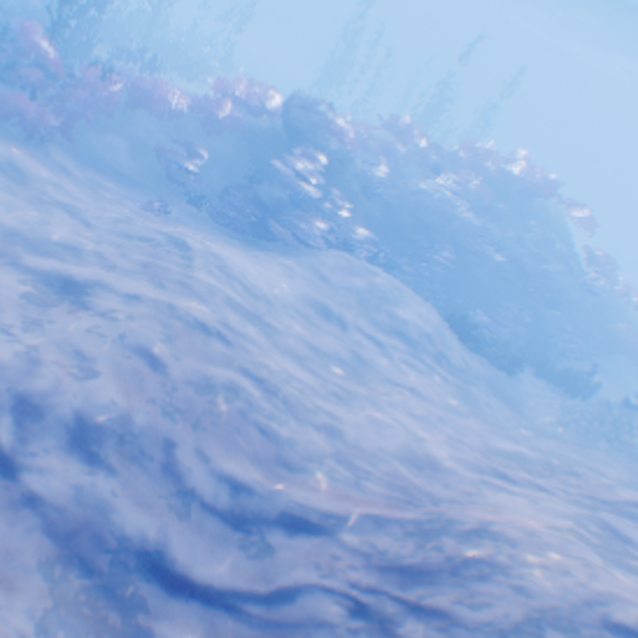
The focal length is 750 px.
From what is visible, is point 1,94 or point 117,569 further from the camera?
point 1,94

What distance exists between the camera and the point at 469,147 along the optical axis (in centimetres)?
2843

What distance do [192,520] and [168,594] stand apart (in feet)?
3.04

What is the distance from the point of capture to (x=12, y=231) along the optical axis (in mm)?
12474

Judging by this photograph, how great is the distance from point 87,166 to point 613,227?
248ft

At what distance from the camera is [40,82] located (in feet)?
59.3

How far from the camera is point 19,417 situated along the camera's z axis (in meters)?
8.01

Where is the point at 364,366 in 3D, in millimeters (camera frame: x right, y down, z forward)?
(731, 836, 14419)

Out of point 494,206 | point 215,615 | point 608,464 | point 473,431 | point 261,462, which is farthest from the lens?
point 494,206

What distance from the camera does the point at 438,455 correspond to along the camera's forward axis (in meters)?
11.6

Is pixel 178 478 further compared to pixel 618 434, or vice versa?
pixel 618 434

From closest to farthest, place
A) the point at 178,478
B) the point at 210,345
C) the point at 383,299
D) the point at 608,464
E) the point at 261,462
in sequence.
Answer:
the point at 178,478 < the point at 261,462 < the point at 210,345 < the point at 608,464 < the point at 383,299

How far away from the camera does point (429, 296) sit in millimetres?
23465

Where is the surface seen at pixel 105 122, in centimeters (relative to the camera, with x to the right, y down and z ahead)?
(-567, -524, 1875)

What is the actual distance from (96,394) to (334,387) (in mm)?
4674

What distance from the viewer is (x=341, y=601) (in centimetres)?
738

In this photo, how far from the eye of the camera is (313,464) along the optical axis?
32.1 ft

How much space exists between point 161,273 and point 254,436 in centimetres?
417

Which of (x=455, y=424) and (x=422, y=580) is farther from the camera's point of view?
(x=455, y=424)

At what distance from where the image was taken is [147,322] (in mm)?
10600

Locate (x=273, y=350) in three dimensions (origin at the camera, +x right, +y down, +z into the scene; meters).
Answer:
(-0.82, 0.49, 12.50)

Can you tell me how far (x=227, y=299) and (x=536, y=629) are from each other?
7.58m

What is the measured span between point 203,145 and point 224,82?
2694 millimetres
